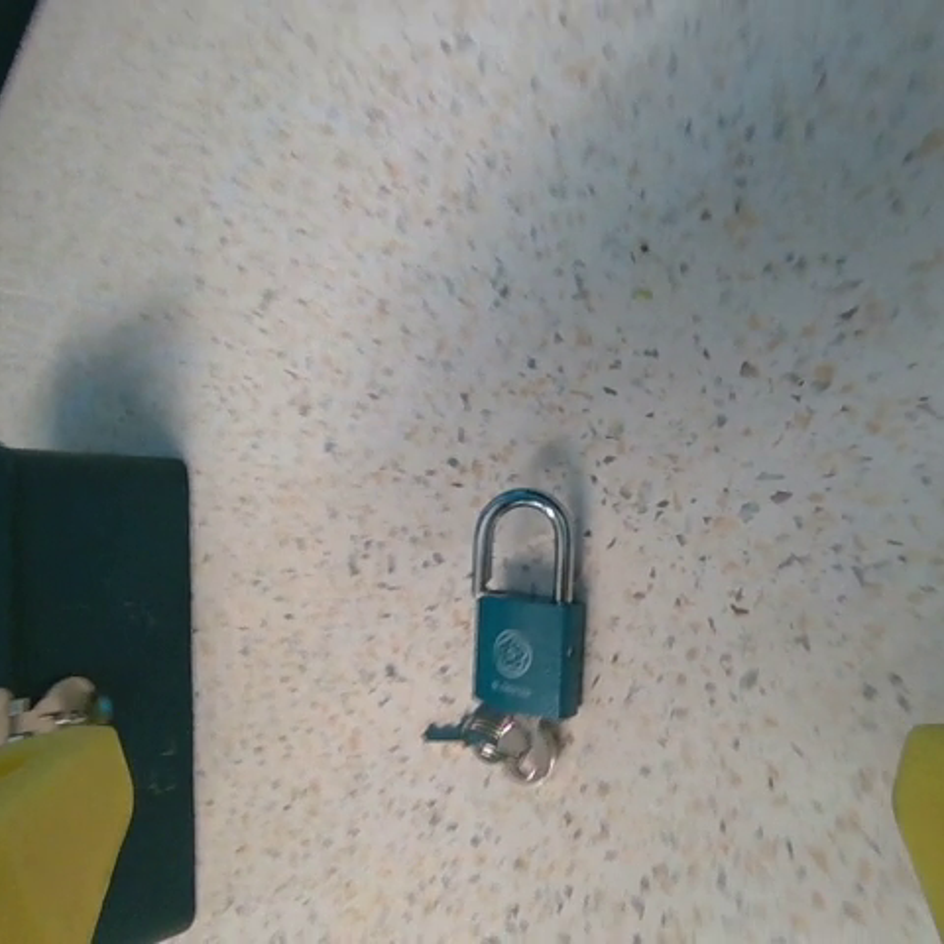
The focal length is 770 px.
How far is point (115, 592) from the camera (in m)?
0.245
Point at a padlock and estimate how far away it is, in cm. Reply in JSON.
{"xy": [528, 659], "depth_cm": 16.3}
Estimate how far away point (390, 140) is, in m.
0.215
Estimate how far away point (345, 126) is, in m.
0.228
